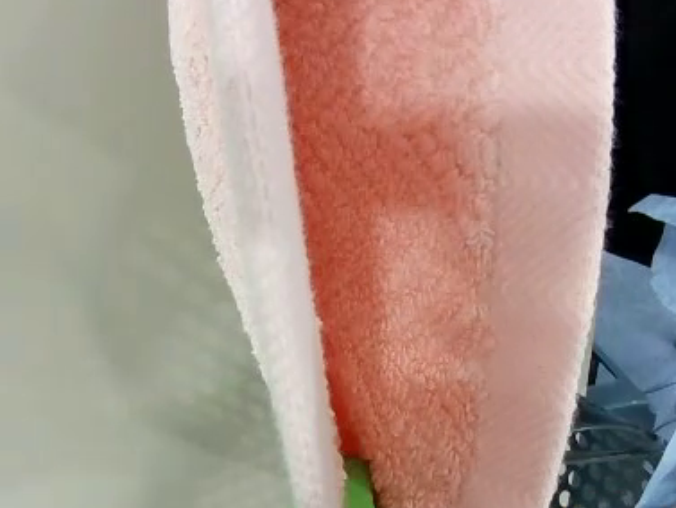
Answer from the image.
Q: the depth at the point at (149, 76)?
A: Estimated at 43.0 cm.
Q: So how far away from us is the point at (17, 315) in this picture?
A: It's roughly 44.6 cm from the lens.
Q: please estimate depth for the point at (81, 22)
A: Estimated at 40.8 cm.
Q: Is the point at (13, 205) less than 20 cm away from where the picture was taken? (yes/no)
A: No
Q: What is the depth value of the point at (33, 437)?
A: Its depth is about 47.3 cm.
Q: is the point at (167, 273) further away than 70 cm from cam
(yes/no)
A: No
